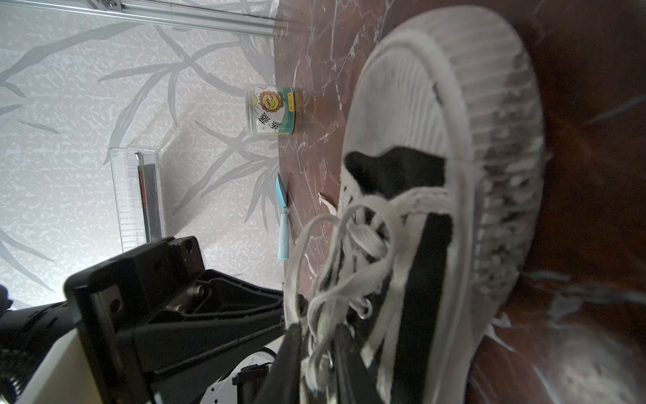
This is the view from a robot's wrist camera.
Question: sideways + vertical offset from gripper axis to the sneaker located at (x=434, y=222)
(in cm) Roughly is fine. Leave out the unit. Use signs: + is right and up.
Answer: [4, 5]

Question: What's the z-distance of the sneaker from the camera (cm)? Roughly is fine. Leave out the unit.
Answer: 7

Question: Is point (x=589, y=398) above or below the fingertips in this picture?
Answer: below

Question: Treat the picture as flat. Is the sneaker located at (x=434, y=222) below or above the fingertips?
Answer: above

